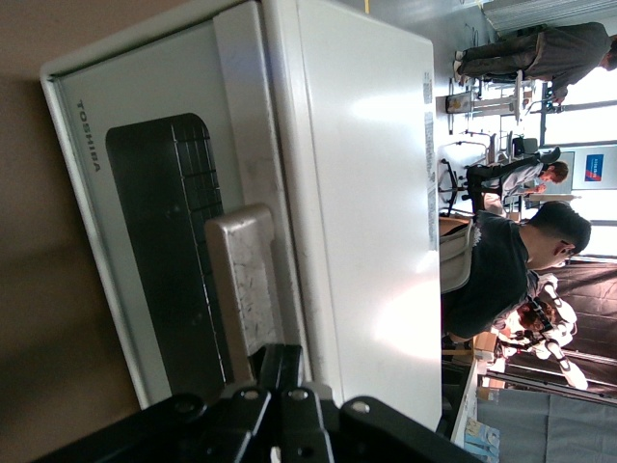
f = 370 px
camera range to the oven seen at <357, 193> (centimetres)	18.8
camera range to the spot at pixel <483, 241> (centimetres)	138.0
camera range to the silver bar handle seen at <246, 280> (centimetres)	14.2
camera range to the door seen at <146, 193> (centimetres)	24.5
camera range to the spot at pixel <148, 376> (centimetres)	28.8
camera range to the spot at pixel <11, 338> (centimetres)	24.0
